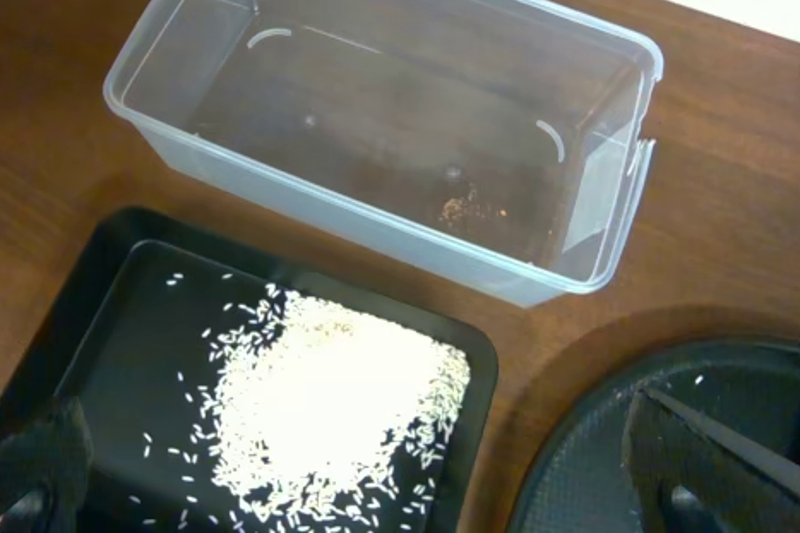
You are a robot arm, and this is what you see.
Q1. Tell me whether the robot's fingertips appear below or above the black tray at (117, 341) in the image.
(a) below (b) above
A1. (a) below

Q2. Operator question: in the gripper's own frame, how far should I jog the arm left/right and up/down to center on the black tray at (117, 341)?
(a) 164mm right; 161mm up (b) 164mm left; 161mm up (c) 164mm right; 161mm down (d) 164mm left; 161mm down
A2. (d) 164mm left; 161mm down

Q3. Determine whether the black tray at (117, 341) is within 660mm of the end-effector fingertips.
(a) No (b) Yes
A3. (b) Yes

